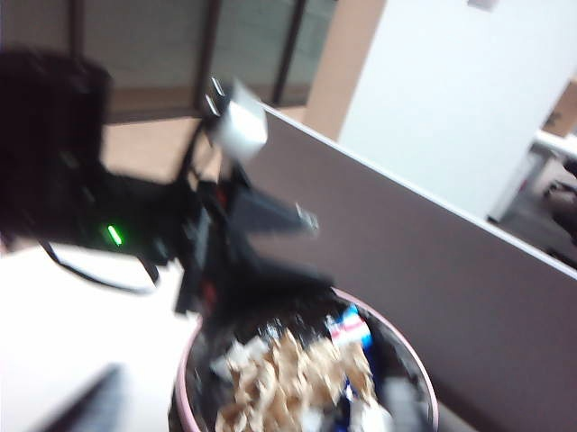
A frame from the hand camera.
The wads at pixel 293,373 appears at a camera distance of 1.2 feet.
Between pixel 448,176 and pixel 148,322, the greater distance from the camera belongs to pixel 448,176.
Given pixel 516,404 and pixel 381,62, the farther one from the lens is pixel 381,62.
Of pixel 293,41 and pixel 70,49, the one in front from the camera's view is pixel 70,49.
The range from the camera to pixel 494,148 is 6.8 feet.
